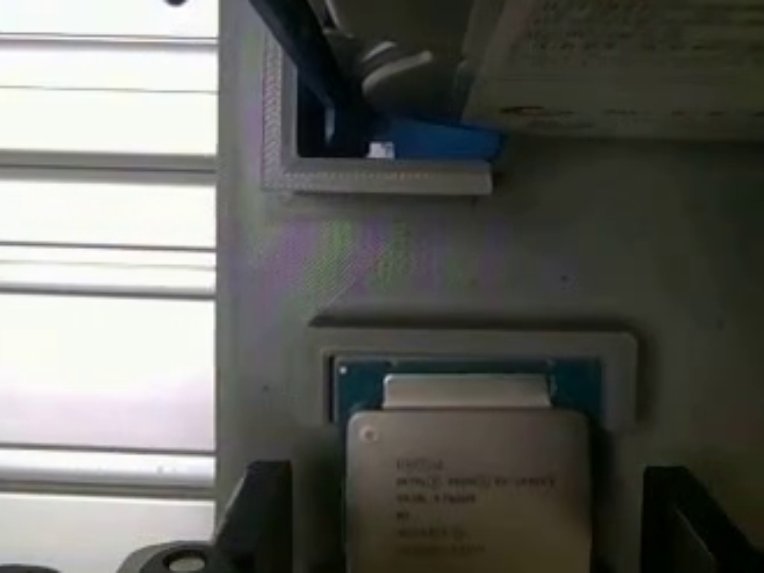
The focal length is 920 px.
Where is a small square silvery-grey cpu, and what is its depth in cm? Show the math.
Location: (467, 502)
Endpoints: (347, 516), (590, 516)
Size in the image = 590 - 347 = 243 px
Real size ≈ 4.2 cm
Depth = focal length × real size / size in the image = 920 × 4.2 / 243 = 15.9 cm
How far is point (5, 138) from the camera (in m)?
0.177
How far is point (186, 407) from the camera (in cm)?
17.7
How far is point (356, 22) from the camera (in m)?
0.072
